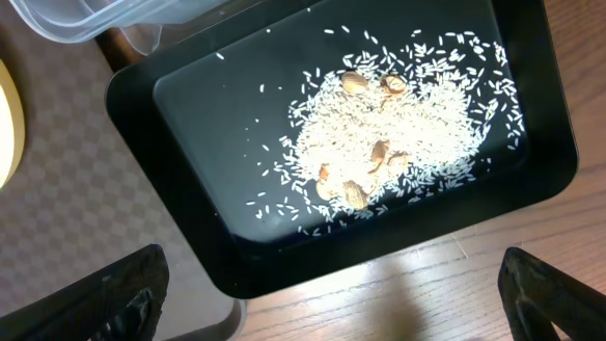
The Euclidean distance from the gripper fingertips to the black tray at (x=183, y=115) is 20 cm.
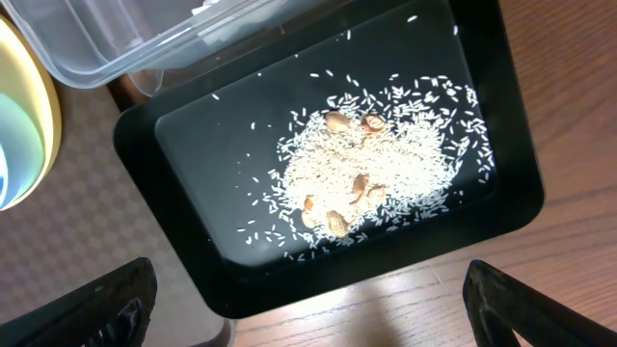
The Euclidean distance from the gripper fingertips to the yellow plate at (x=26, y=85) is 29 cm.
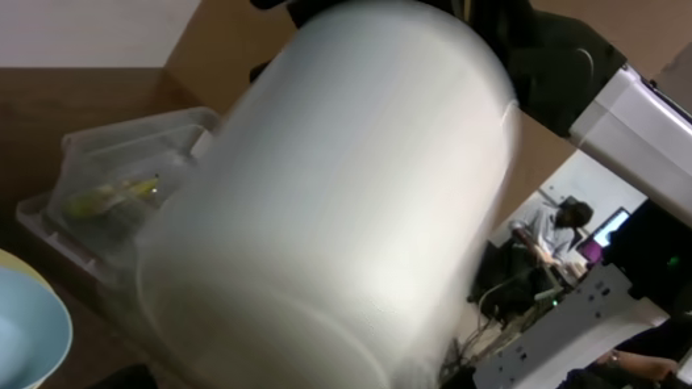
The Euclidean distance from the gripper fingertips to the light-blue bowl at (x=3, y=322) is 39 cm.
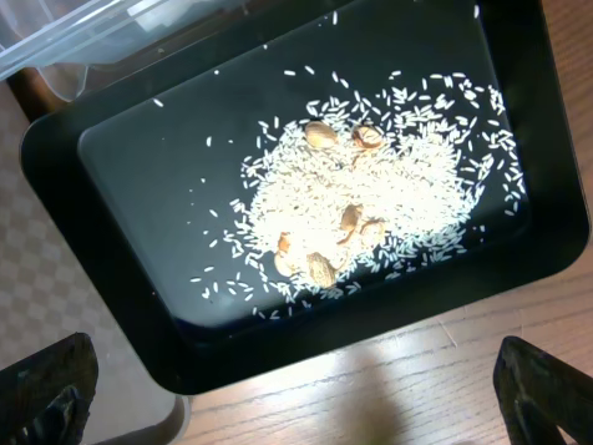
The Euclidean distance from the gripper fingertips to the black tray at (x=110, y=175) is 21 cm.
